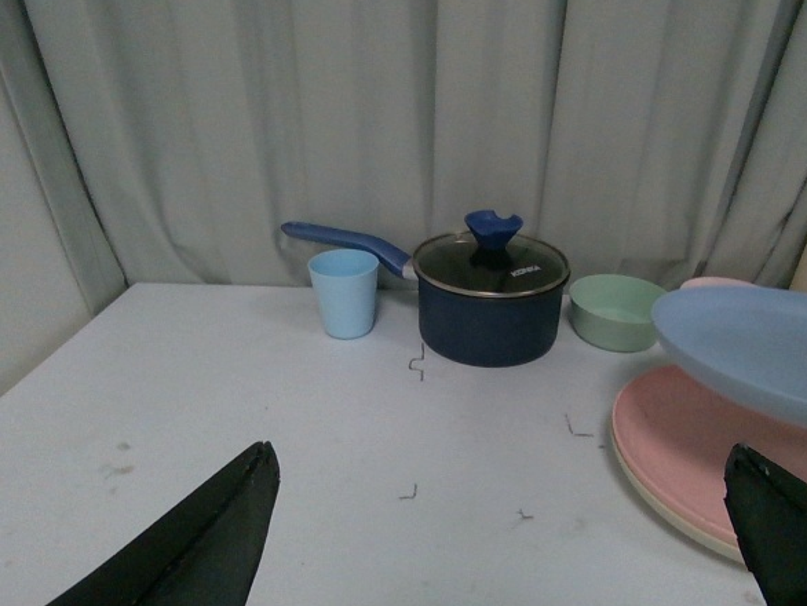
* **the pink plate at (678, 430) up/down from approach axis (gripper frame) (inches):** down by 9.7
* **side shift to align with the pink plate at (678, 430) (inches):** right by 7.9
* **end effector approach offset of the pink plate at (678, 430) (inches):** 11.7
